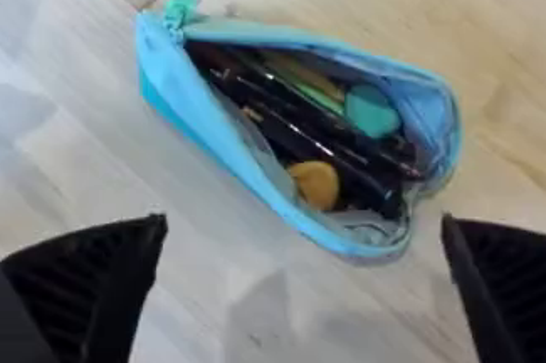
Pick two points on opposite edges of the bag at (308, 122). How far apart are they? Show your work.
Real size: about 23.2 cm
Edges: (134, 29), (436, 191)
Size in the image = sqrt((436 - 134)^2 + (191 - 29)^2) = 343 px
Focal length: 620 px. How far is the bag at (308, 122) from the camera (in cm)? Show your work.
Distance from the camera = focal length * real size / size in the image = 620 * 23.2 / 343 = 41.9 cm
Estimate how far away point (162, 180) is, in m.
0.447
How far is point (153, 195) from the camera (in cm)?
44.5
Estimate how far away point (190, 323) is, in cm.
42.7
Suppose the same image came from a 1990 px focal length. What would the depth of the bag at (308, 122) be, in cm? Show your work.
Distance from the camera = focal length * real size / size in the image = 1990 * 23.2 / 343 = 134.6 cm
